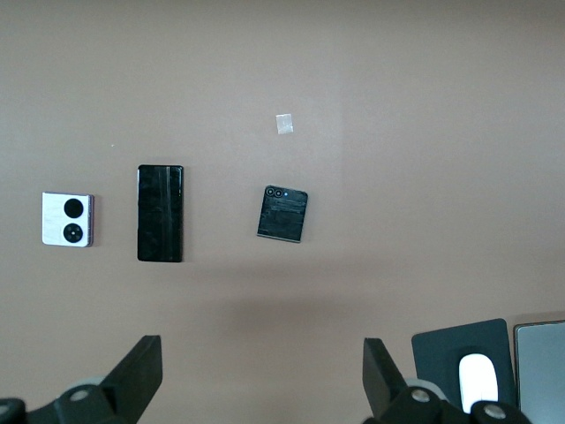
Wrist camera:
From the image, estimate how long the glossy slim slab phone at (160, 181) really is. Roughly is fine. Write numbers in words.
fifteen centimetres
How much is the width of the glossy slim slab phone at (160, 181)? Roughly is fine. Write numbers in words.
seven centimetres
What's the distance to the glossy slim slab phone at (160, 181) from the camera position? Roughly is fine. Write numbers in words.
fifty-four centimetres
